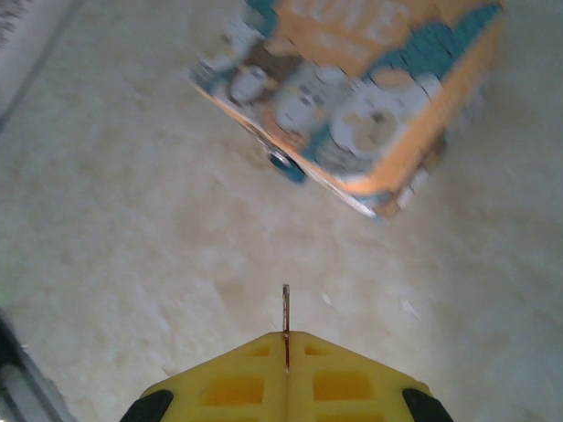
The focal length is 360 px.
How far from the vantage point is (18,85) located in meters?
0.618

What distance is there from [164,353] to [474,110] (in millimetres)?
291

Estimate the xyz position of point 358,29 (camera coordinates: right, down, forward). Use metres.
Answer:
(0.046, -0.108, 0.214)

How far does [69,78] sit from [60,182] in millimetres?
185

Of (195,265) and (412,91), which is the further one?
(195,265)

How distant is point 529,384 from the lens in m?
0.180

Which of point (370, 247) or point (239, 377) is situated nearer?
point (239, 377)

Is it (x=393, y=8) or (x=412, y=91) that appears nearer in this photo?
(x=412, y=91)

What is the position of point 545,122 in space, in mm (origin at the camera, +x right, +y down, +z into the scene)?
(162, -54, 218)

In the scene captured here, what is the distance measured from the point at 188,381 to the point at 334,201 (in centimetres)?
21.0

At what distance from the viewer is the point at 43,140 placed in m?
0.498

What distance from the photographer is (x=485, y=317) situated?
0.198 metres

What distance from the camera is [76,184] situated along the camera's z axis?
0.424 meters

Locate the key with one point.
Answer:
[284,312]

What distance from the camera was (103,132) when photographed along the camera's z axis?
0.435m

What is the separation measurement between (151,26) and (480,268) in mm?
473

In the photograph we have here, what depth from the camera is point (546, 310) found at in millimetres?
187

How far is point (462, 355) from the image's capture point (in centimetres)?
19.7
